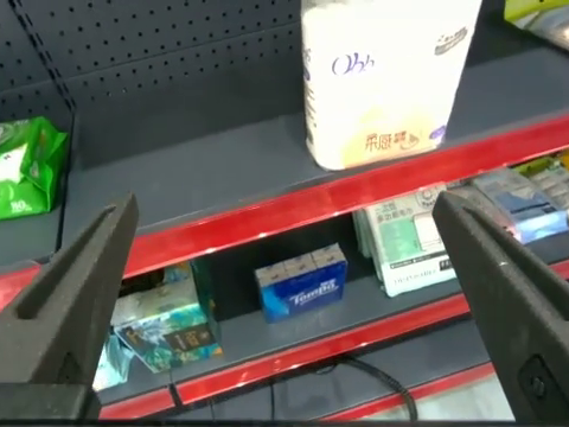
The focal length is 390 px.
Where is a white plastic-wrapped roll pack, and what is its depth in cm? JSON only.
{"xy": [384, 46], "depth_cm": 34.4}
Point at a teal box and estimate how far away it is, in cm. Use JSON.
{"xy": [162, 319], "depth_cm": 57.2}
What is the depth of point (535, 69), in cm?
52.1
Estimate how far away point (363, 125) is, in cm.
39.6
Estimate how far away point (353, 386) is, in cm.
97.6
